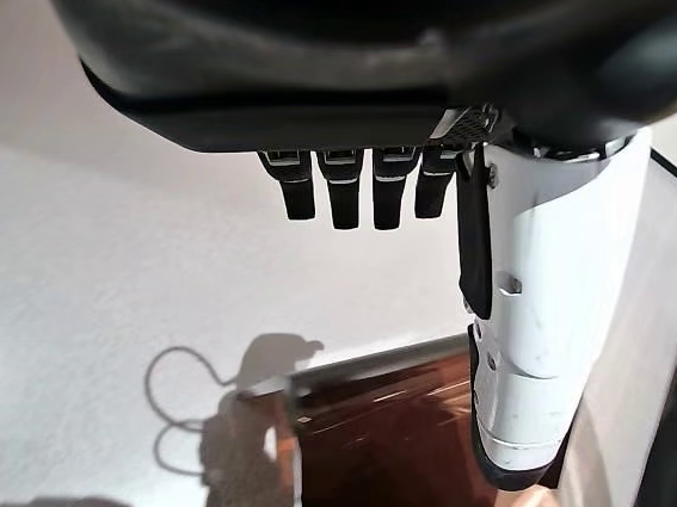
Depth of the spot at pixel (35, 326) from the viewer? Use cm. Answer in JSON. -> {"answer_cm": 52.0}
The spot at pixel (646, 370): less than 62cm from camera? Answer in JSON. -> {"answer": false}
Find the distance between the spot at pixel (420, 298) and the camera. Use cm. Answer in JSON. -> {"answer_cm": 70.9}
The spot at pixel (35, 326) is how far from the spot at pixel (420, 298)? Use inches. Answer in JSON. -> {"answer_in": 22.5}
